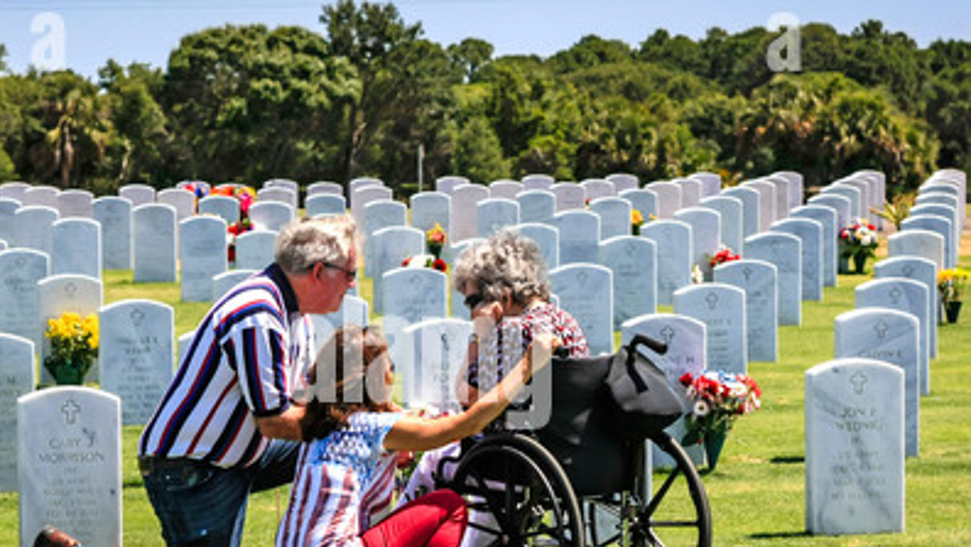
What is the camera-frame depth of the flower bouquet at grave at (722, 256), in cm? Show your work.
Opposite edges: (708, 266), (740, 254)
Actual span parallel to the image plane ≈ 36.1 cm
Apparent span = √((740 - 708)² + (266 - 254)²) = 34 px
Focal length ≈ 1650 px
Depth = focal length × actual span / apparent span = 1650 × 36.1 / 34 = 1751.9 cm
